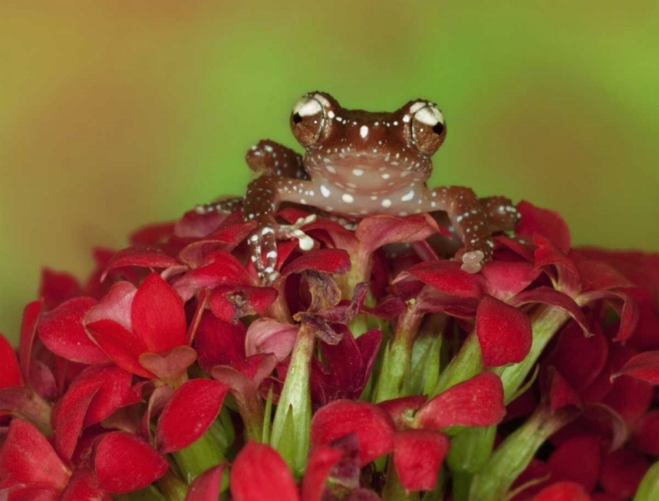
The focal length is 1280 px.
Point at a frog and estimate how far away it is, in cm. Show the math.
Location: (359, 178)
Edges: (199, 207), (515, 207)
Size in pixels = 515 - 199 = 316 px
Real size ≈ 2.4 cm
Depth = focal length · real size / size in pixels = 1280 · 2.4 / 316 = 9.7 cm
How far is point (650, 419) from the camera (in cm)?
9.0
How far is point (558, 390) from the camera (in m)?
0.085
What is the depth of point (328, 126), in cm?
9.3
